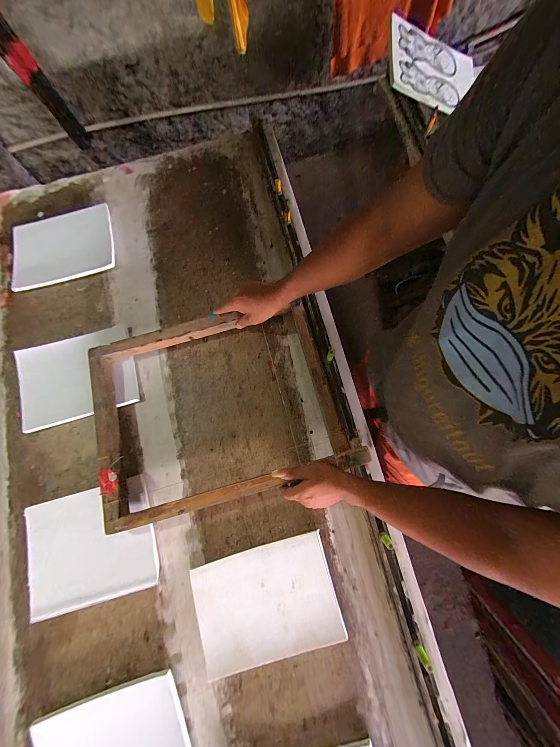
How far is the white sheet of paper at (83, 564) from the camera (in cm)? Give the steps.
Edge pixels: (26, 551), (158, 552)
True size ≈ 27.9 cm
Size in pixels = sqrt((158 - 26)^2 + (552 - 551)^2) = 132 px
Focal length ≈ 280 px
Depth = focal length * true size / size in pixels = 280 * 27.9 / 132 = 59.2 cm
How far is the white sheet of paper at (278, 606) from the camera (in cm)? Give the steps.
Edge pixels: (198, 626), (334, 589)
True size ≈ 28.4 cm
Size in pixels = sqrt((334 - 198)^2 + (626 - 589)^2) = 141 px
Depth = focal length * true size / size in pixels = 280 * 28.4 / 141 = 56.4 cm
